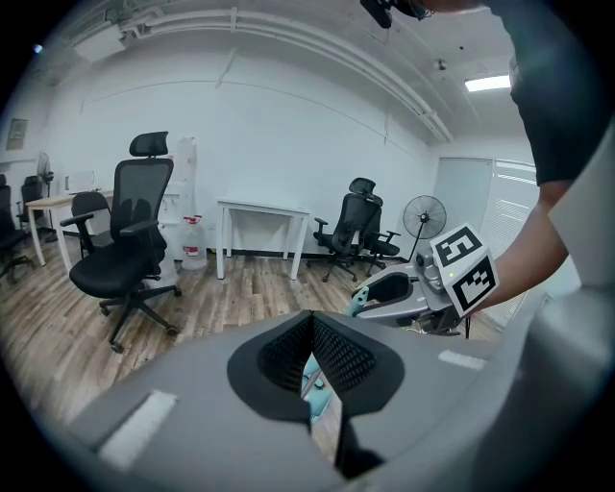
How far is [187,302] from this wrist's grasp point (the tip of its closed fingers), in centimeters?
123.8

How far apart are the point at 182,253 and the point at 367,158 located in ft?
8.20

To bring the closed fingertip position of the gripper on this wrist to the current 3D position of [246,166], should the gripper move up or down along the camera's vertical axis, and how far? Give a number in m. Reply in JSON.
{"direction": "up", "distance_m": 0.884}

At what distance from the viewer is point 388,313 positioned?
0.16 metres

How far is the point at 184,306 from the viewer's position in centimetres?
81.8

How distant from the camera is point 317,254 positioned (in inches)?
80.32

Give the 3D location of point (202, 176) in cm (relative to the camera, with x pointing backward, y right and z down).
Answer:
(-126.3, -112.5, -72.1)

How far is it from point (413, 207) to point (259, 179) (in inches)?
94.51

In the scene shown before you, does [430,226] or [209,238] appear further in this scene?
[430,226]

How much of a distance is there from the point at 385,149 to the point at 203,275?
2.81 metres

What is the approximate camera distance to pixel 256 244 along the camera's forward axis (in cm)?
172.7

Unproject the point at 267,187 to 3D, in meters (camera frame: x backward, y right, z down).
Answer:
(-1.536, -0.454, -0.629)

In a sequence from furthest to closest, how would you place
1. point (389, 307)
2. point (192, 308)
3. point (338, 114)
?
point (338, 114) > point (192, 308) > point (389, 307)

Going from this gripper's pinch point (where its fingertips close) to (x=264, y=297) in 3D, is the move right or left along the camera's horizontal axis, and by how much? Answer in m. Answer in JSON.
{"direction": "left", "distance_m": 0.373}

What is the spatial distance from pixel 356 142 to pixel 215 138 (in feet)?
5.56

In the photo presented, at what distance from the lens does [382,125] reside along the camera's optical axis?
1646 mm

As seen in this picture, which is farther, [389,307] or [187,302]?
[187,302]

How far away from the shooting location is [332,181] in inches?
68.24

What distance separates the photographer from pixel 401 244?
253.8cm

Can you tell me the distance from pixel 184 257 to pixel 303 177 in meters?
1.53

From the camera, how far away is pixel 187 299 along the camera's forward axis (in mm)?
882

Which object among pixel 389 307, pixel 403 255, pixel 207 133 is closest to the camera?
pixel 389 307

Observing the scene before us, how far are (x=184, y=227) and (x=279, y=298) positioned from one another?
1106 millimetres

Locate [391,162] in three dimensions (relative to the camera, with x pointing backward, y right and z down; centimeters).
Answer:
(-189.5, 128.5, -125.5)

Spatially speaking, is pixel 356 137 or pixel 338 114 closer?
pixel 338 114

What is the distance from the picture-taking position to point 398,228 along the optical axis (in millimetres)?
2373

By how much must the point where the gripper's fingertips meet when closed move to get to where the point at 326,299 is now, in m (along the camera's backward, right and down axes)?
(-1.182, 0.159, 0.460)
